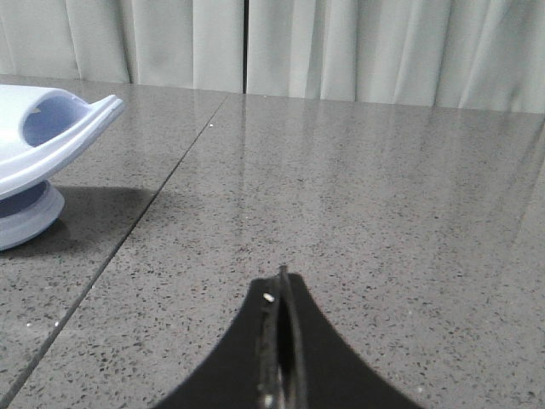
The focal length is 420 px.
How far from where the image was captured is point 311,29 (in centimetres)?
66.3

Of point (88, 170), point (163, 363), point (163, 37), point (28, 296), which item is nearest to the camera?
point (163, 363)

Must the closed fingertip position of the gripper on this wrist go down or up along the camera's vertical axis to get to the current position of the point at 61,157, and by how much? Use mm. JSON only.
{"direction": "up", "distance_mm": 54}

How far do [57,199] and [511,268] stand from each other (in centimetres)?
31.9

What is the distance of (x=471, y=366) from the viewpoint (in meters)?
0.21

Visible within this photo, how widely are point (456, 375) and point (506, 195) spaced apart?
0.826 ft

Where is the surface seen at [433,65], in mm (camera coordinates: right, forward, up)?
(262, 677, 207)

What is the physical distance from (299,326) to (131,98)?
636 mm

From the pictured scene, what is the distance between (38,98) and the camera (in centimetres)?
27.6

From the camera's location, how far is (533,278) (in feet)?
0.92

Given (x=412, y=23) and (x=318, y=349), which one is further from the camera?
(x=412, y=23)

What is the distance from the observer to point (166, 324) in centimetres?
22.3

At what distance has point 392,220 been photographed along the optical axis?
0.34m

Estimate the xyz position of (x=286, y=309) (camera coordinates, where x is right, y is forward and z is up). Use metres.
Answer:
(0.004, 0.093, -0.025)

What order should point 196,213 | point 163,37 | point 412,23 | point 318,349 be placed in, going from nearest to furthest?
point 318,349 < point 196,213 < point 412,23 < point 163,37

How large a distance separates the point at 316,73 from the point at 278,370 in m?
0.66

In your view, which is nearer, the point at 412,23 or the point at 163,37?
the point at 412,23

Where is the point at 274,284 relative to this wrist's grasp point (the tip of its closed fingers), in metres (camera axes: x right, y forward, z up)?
(-0.002, -0.010, 0.009)

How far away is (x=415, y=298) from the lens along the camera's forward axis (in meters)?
0.25

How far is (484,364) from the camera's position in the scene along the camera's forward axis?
211 mm

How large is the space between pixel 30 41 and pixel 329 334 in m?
0.82

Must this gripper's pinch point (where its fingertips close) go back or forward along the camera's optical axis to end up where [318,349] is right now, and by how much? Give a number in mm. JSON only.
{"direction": "back", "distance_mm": 39}

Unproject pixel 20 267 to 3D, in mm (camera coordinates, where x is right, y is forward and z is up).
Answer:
(-154, 261, -45)

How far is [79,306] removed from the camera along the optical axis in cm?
23.3

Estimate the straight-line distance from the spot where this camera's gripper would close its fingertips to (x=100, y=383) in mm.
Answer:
119

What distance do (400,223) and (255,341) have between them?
0.28 meters

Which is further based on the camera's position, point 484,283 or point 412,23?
point 412,23
